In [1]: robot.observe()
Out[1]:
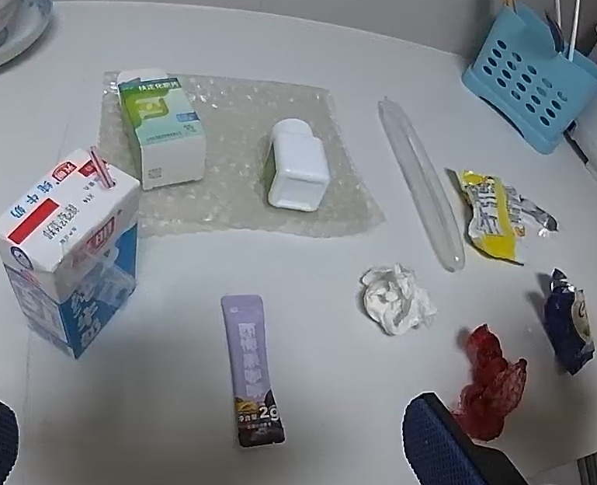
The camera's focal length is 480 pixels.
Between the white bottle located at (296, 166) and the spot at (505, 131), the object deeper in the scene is the spot at (505, 131).
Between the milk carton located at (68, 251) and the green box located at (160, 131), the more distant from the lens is the green box.
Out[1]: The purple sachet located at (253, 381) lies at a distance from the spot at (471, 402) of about 161 mm.
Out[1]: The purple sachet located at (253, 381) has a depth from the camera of 282 mm.
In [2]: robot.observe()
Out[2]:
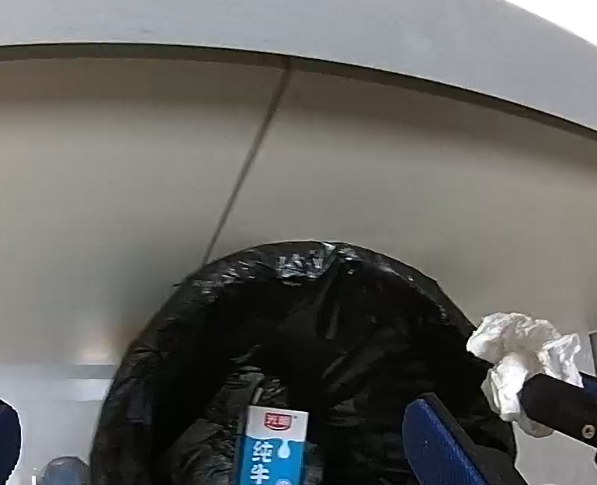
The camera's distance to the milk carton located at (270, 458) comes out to 447 mm.
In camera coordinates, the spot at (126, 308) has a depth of 395 mm.
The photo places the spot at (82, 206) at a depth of 221 mm.
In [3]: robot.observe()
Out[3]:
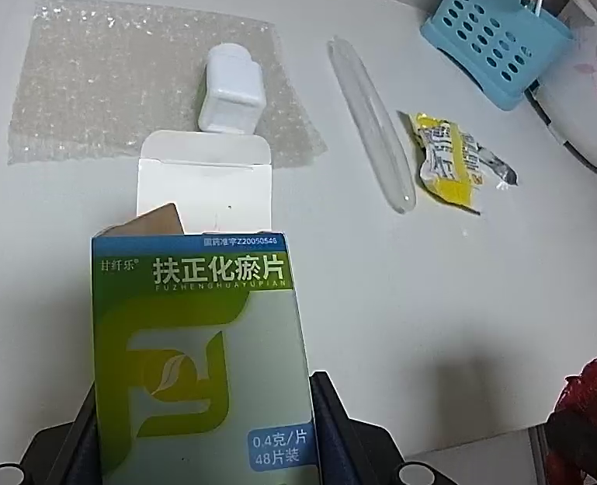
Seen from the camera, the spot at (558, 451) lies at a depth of 172 mm.
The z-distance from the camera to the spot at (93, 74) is 318 mm.
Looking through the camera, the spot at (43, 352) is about 213 mm away.
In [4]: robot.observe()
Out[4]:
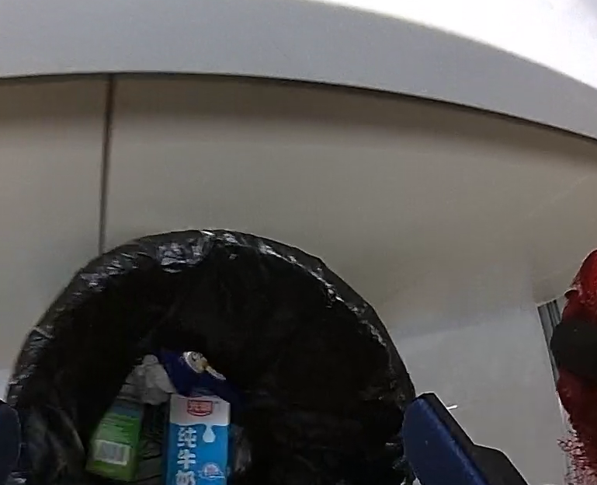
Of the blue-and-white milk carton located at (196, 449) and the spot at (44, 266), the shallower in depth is the spot at (44, 266).
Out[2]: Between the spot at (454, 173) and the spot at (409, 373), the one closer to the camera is the spot at (454, 173).
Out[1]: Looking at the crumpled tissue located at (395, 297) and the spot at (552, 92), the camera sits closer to the crumpled tissue located at (395, 297).
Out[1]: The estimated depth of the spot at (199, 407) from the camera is 268 mm.
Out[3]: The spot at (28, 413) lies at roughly 195 mm from the camera.
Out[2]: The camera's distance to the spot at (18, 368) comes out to 740 mm.
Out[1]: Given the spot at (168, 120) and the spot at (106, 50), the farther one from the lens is the spot at (106, 50).
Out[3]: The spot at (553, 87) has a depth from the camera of 564 mm.
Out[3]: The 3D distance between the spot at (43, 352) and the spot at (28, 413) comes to 33 mm.
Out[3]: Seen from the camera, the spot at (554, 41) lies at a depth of 466 mm.
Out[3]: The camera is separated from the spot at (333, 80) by 429 mm.
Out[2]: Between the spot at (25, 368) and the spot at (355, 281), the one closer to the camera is the spot at (355, 281).
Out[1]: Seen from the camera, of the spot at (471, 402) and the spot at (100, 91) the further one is the spot at (100, 91).
